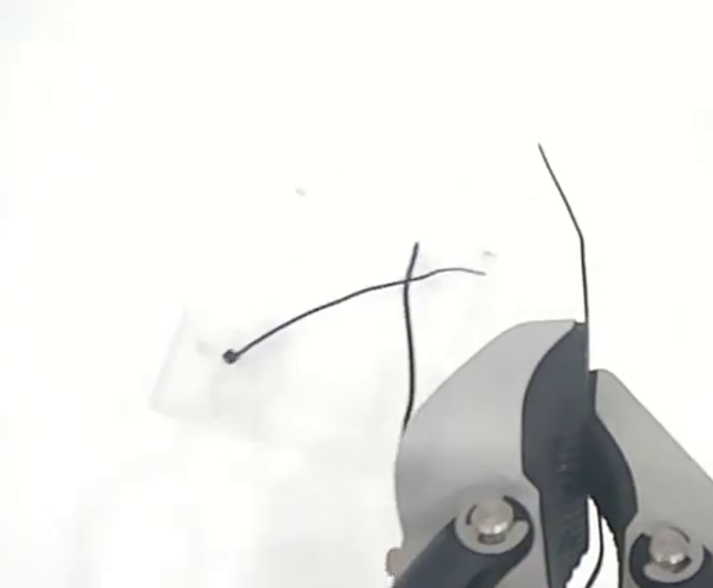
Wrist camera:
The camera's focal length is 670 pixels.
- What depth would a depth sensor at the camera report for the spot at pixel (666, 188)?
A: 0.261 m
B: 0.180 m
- A
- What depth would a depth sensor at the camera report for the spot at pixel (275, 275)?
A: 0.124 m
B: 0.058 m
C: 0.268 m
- C
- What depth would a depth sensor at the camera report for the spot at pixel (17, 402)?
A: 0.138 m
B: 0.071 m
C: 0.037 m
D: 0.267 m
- D
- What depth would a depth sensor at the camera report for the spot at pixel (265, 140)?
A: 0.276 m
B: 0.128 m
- A
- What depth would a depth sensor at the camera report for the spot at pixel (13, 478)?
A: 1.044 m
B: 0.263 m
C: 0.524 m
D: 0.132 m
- B
